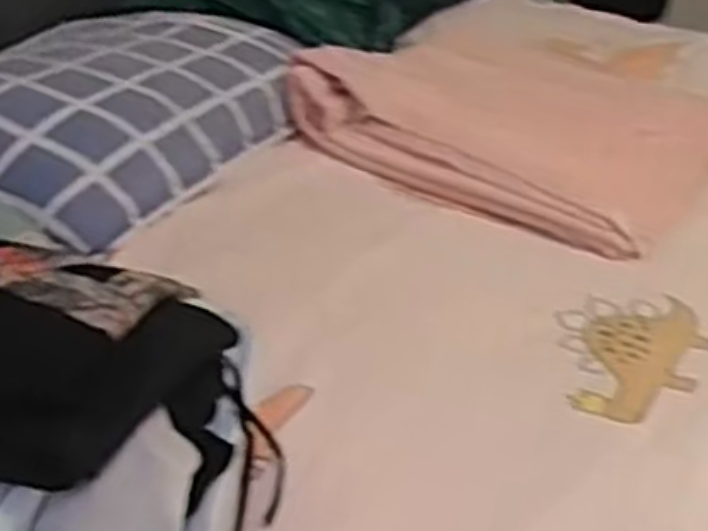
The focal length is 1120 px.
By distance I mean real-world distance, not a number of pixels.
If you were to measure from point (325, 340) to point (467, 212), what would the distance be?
0.33 meters

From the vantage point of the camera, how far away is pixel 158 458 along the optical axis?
699 millimetres

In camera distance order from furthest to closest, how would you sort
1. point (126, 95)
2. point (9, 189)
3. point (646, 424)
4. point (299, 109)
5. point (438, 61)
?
point (438, 61), point (299, 109), point (126, 95), point (9, 189), point (646, 424)

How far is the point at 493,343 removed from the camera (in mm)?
1051

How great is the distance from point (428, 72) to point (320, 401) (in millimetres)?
681

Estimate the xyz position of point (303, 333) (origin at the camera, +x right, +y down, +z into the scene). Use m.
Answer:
(-0.047, 0.063, 1.028)

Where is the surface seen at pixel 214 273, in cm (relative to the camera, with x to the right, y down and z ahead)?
(-13.6, 0.8, 108.2)

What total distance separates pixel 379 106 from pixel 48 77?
1.342 ft

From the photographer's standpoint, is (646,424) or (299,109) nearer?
(646,424)

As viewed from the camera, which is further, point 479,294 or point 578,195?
point 578,195

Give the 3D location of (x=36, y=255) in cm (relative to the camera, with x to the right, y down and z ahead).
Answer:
(-24.8, -0.8, 86.2)

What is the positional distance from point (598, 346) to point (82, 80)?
637mm

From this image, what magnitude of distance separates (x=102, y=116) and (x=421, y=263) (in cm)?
38.0

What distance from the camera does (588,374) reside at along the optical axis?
3.306 feet

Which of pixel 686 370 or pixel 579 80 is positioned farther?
pixel 579 80

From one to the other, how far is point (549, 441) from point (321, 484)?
194 millimetres

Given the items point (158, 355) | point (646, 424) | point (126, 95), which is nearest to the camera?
point (158, 355)

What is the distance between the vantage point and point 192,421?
0.77 metres

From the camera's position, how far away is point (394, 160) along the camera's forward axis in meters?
1.35

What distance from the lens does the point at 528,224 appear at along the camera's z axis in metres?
1.26

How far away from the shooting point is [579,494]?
83.1 centimetres

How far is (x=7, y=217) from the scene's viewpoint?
108.9 cm

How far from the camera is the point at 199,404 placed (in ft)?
2.55
